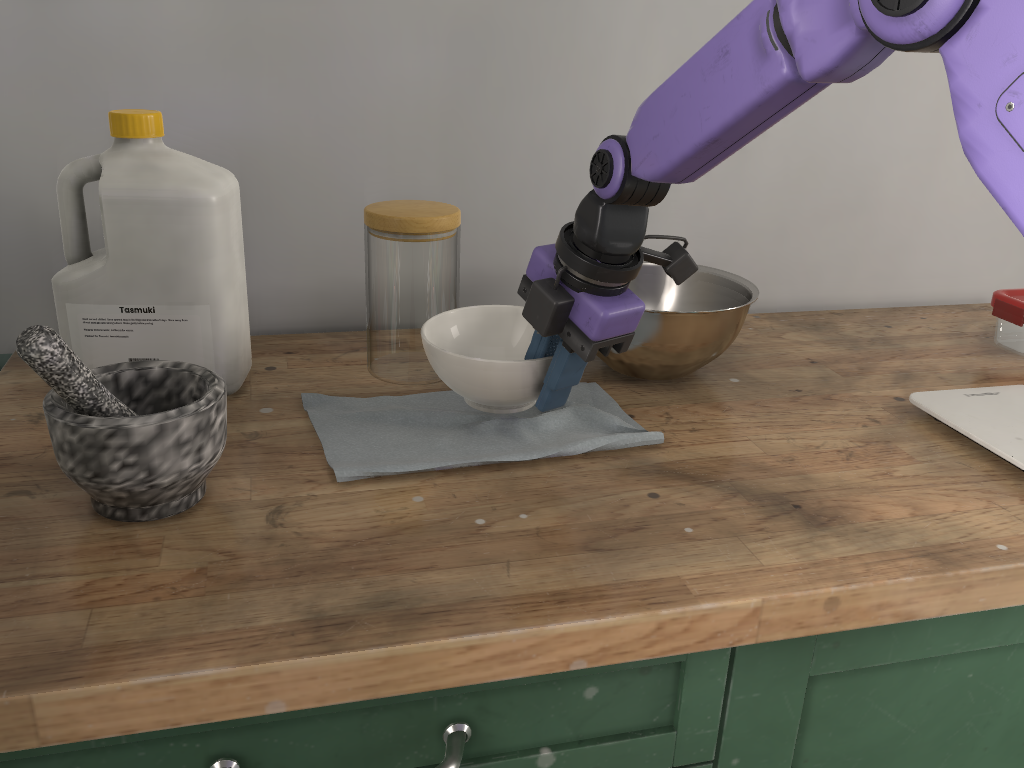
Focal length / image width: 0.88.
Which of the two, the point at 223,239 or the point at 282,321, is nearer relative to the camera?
the point at 223,239

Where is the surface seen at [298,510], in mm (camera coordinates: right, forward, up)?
(-168, 711, -99)

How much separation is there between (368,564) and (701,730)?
298mm

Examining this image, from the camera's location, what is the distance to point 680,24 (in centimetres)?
109.0

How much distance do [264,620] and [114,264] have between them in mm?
427

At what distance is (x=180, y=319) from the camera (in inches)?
34.10

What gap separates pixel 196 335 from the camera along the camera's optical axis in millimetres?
874

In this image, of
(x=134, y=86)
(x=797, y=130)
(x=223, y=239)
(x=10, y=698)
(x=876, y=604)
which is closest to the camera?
(x=10, y=698)

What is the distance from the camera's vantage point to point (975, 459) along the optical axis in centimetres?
84.5

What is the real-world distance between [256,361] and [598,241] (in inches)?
19.30

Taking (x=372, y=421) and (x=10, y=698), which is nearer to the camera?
(x=10, y=698)

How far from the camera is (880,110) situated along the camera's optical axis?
1.199 metres

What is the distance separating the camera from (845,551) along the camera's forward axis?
26.97 inches

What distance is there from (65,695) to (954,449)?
2.524 feet

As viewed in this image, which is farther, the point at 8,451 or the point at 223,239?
the point at 223,239

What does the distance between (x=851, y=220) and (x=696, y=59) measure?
0.766 m

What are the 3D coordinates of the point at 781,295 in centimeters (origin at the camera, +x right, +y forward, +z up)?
(37.6, 126.5, 12.4)

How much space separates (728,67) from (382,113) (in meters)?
0.583

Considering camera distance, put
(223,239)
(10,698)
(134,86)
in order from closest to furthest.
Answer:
(10,698) → (223,239) → (134,86)

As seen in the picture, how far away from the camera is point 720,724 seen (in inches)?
28.51

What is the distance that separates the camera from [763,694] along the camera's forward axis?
71.6 centimetres

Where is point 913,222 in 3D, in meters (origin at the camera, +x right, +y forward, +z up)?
(0.566, 1.276, 0.228)

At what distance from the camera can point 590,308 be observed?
70.0 cm
